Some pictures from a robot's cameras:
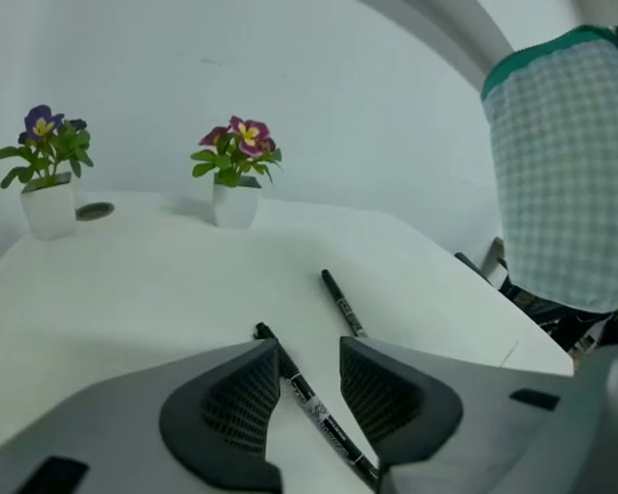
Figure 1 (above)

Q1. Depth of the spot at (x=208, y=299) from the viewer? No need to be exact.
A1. 17cm.

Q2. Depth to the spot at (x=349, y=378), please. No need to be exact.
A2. 9cm.

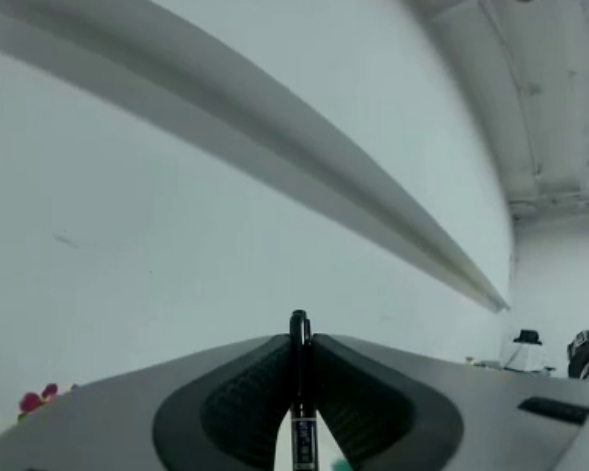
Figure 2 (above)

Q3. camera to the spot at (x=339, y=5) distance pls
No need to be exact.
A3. 60cm.

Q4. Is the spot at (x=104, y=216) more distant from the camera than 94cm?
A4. No.

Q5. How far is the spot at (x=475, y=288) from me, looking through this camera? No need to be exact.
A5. 187cm.

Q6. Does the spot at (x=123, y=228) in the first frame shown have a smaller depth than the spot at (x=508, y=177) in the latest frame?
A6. Yes.

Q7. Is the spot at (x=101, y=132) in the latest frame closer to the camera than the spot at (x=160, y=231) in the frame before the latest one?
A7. No.

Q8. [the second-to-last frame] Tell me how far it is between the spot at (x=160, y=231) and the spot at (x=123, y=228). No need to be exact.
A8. 6cm.

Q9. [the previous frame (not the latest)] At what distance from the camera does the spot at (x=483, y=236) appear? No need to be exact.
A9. 111cm.

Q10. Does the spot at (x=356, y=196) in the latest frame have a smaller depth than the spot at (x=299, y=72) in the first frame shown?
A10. No.

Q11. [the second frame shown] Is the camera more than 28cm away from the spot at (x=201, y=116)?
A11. Yes.

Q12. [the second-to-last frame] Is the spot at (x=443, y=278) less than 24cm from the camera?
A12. No.

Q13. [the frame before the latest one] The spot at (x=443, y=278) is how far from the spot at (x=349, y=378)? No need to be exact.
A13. 32cm.

